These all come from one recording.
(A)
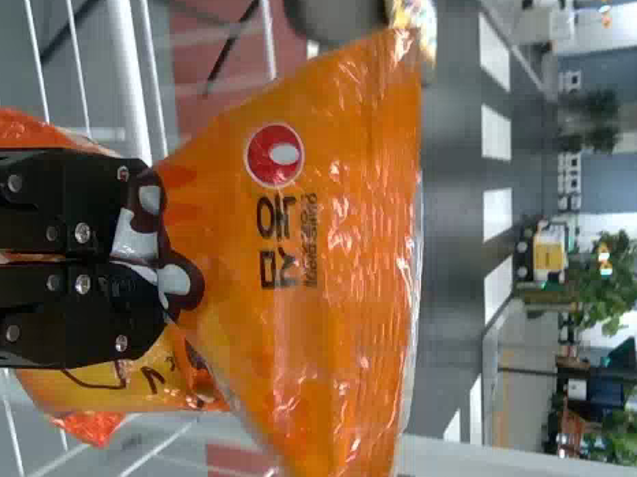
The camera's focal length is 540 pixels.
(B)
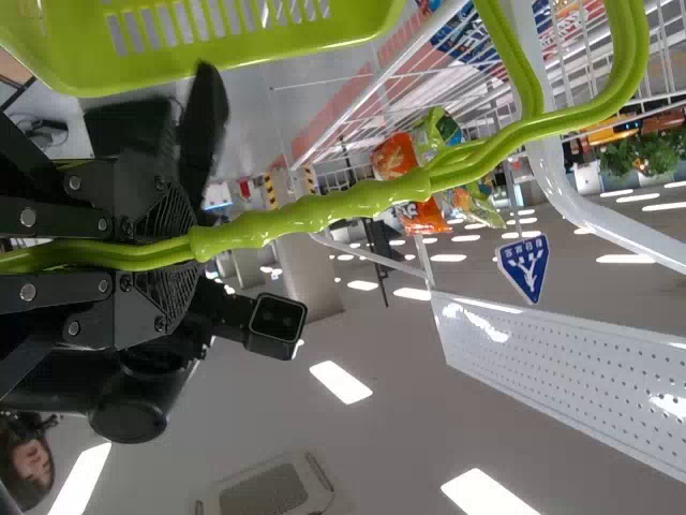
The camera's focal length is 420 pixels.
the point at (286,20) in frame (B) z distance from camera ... 1.1 feet
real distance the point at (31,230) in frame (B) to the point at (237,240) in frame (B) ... 0.2 feet
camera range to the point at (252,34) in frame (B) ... 1.1 feet
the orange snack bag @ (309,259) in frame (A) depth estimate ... 0.5 feet
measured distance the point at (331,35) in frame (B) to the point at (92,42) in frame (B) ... 0.6 feet
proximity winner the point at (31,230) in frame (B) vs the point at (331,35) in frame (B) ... The point at (31,230) in frame (B)
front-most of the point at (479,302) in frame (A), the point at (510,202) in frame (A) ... The point at (479,302) in frame (A)
